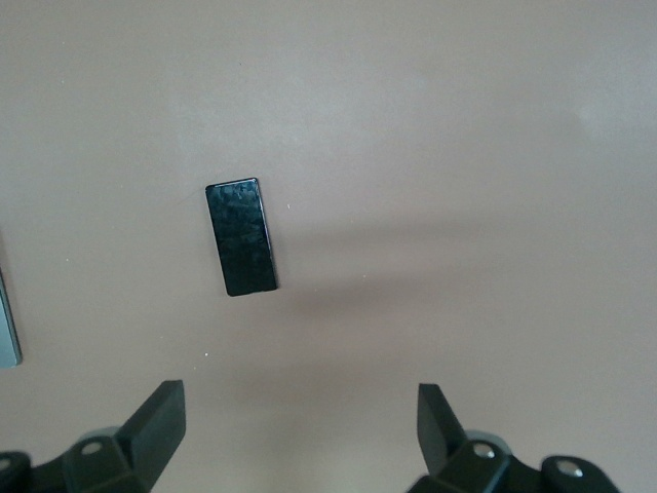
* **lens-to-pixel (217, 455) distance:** 62 centimeters
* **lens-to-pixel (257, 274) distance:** 56 centimeters
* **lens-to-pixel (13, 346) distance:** 57 centimeters
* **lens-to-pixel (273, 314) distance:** 58 centimeters
